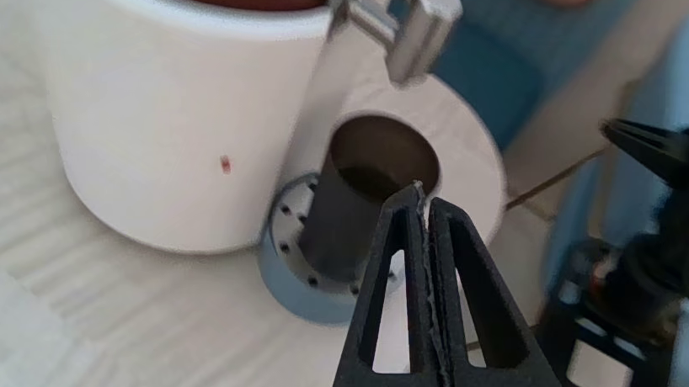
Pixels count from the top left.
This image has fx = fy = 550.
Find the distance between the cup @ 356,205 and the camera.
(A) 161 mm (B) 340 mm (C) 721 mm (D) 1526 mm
B

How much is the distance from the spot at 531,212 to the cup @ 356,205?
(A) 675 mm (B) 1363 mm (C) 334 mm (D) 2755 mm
B

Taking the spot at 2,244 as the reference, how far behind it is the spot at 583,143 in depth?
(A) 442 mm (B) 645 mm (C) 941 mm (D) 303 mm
C

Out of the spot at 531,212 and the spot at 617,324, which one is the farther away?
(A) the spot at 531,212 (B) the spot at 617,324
A

